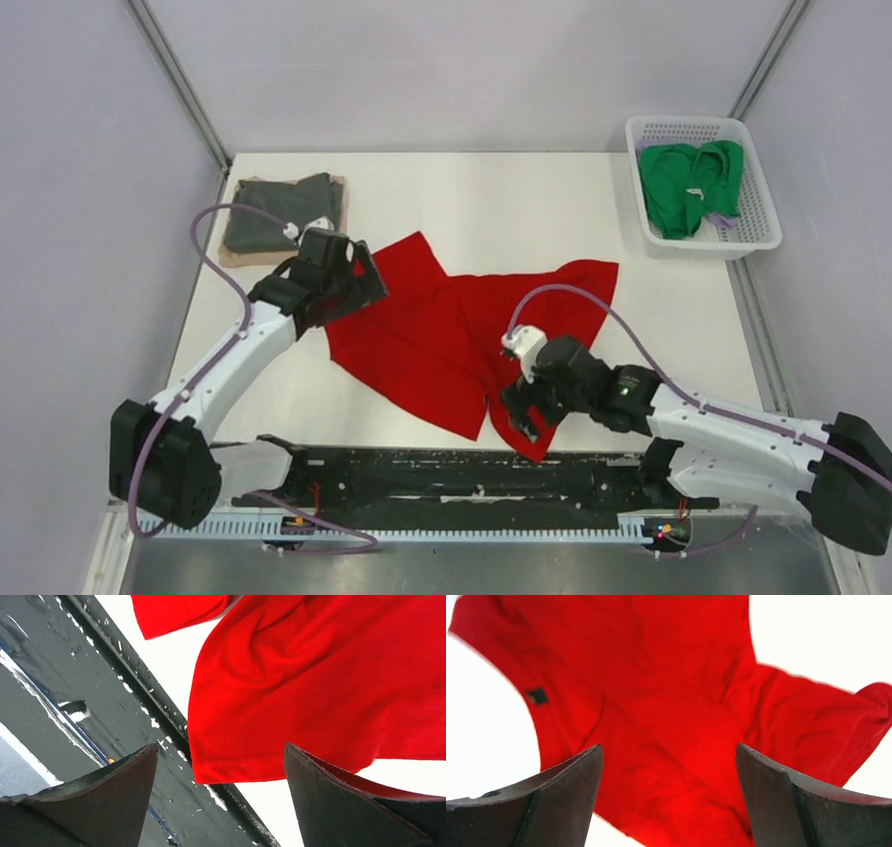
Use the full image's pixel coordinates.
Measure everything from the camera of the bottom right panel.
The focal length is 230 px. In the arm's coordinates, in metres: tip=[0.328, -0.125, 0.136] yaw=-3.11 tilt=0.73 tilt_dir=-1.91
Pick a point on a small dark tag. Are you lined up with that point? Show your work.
Small dark tag: at (536, 696)
Going straight down, the gripper lands at: (636, 717)
Offset right in the image ≈ -0.099 m
Offset up in the image ≈ 0.027 m
Image right, in the arm's axes = (cos(yaw), sin(yaw)) = (cos(-3.11), sin(-3.11)) = (-1.000, -0.032)
Image up, in the arm's axes = (-sin(yaw), cos(yaw)) = (0.032, -1.000)
Move = offset right · image right + offset up · image up = -0.099 · (-1.000, -0.032) + 0.027 · (0.032, -1.000) = (0.100, -0.024) m
Target = tip + move = (0.328, -0.125) + (0.100, -0.024) = (0.428, -0.149) m
Distance to move = √(0.100² + (-0.024)²) = 0.103 m
Lined up (within 0.02 m)? 0.103 ≥ 0.02, so no
